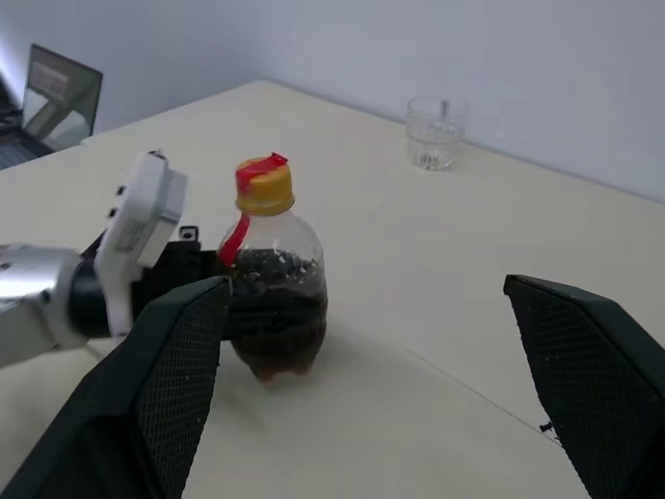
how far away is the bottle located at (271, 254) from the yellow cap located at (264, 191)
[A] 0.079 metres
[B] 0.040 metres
B
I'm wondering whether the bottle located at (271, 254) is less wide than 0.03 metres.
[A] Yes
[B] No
B
